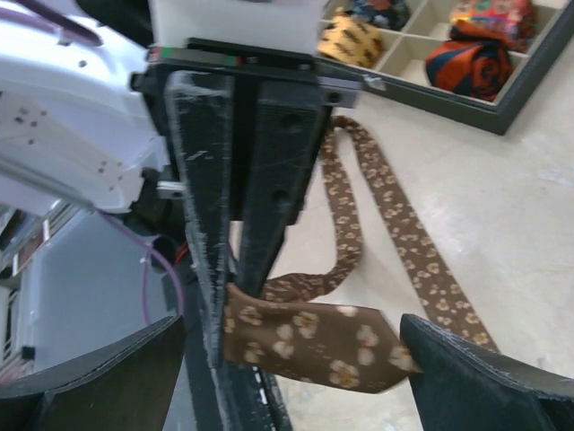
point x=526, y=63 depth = 0.382 meters
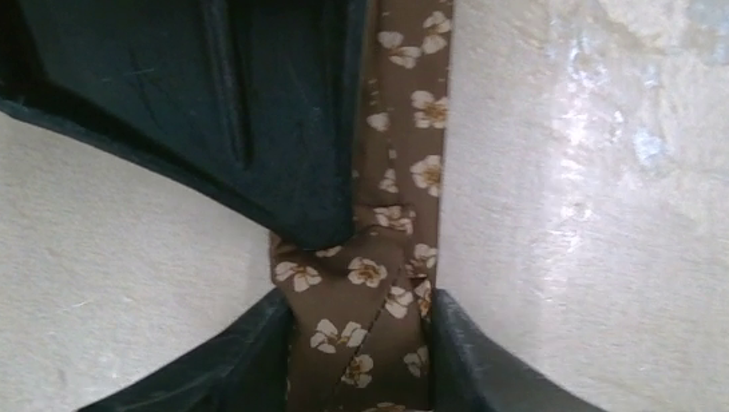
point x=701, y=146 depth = 0.166 meters
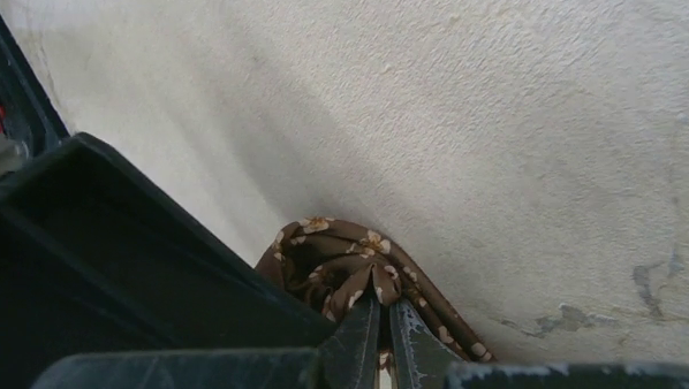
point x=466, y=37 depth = 0.110 meters
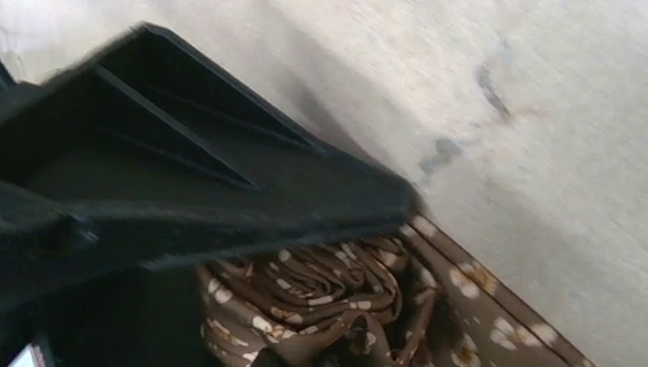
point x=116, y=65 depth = 0.141 meters
